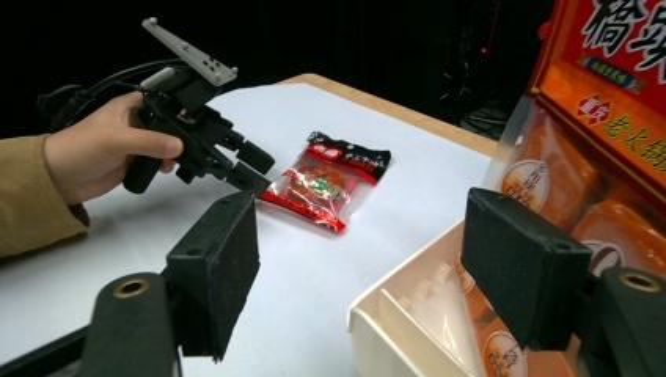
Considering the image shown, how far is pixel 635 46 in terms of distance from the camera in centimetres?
15.7

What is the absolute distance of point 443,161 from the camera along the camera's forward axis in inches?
17.05

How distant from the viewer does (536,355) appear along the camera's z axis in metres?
0.179

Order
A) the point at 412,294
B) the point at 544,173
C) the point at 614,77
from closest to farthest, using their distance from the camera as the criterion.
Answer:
1. the point at 614,77
2. the point at 544,173
3. the point at 412,294

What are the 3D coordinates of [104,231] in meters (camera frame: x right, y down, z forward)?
(-0.237, 0.045, 0.353)

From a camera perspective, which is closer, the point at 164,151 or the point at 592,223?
the point at 592,223

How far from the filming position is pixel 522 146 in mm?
214

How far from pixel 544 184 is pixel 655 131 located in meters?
0.058

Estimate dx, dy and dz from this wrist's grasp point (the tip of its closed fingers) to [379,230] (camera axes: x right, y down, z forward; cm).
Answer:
(3.8, 3.5, 23.0)

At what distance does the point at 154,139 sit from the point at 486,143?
1.382 ft

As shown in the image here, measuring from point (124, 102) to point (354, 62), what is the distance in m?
1.396

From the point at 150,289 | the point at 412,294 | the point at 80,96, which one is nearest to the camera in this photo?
the point at 150,289

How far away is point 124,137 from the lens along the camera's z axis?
28.9 centimetres

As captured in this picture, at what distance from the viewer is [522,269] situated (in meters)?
0.074

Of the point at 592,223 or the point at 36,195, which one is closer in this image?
the point at 592,223

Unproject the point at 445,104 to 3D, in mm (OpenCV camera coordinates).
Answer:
(595, -443, 1799)

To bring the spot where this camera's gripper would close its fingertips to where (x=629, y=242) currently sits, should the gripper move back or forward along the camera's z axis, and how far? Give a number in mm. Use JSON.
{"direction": "forward", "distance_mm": 25}

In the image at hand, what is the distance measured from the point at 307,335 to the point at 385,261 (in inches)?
3.81

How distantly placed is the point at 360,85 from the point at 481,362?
1.556 meters

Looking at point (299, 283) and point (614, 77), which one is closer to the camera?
point (614, 77)

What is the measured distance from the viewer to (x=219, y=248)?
70mm

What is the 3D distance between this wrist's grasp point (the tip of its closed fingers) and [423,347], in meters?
0.121

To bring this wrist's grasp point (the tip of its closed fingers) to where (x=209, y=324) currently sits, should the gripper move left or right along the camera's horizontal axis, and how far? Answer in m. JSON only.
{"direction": "left", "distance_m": 0.033}

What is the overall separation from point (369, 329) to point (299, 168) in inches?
9.81

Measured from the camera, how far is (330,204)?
35.6 centimetres

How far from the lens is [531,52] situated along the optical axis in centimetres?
160.5

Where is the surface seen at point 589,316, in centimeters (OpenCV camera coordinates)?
(4.8, 2.4, 6.3)
